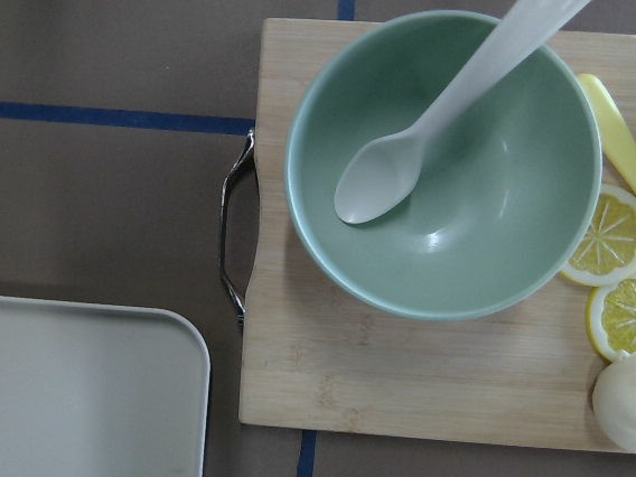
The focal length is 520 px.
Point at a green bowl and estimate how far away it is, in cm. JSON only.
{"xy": [495, 217], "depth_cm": 26.5}
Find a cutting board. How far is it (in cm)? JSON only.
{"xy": [334, 364], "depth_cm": 30.7}
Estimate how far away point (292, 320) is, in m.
0.31
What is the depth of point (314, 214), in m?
0.26
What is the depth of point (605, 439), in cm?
30.5
